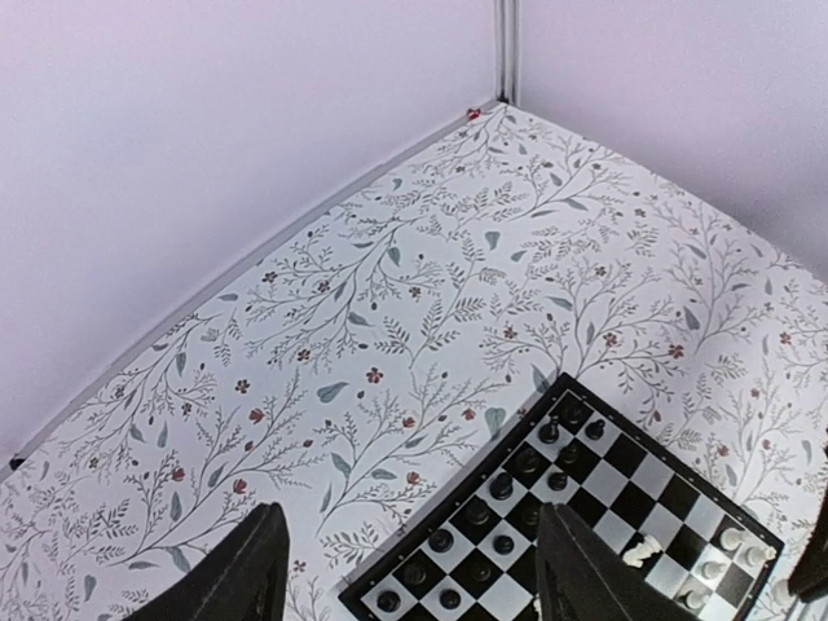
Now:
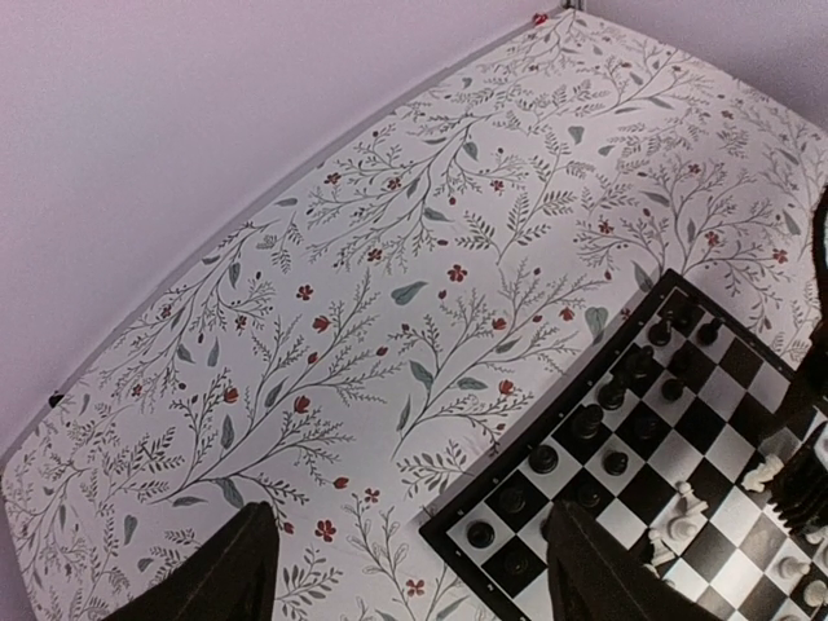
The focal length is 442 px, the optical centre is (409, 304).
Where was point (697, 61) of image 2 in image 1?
[618, 157]
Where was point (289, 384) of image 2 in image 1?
[228, 468]
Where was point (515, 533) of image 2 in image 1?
[418, 601]
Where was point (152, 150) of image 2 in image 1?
[108, 245]
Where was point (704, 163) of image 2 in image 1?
[610, 265]
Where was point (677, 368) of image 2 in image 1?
[563, 462]
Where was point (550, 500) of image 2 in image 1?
[447, 574]
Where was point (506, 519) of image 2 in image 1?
[410, 589]
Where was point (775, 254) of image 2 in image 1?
[671, 350]
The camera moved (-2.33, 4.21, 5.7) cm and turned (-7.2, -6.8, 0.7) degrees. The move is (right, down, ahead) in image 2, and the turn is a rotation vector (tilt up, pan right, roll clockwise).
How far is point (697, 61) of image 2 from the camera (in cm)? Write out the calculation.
In image 1: (618, 157)
Lens distortion: too large to triangulate
Estimated depth ≈ 45.7 cm
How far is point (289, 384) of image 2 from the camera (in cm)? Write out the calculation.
In image 1: (228, 468)
Lens distortion: too large to triangulate
Estimated depth ≈ 36.1 cm
